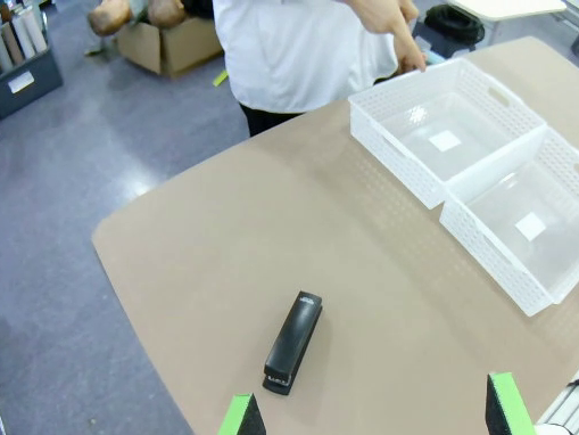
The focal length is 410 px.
how long is the stapler at pixel column 292, row 339
(Unit: inches)
Answer:
4.7 inches
Edge to edge, how wide is the stapler at pixel column 292, row 339, in inches?
Answer:
1.3 inches
What's the camera's distance to the stapler at pixel column 292, row 339, in inches?
Answer:
17.5 inches
Can you tell how far the baskets at pixel column 484, row 175 is from the camera, in inches?
Answer:
23.0 inches
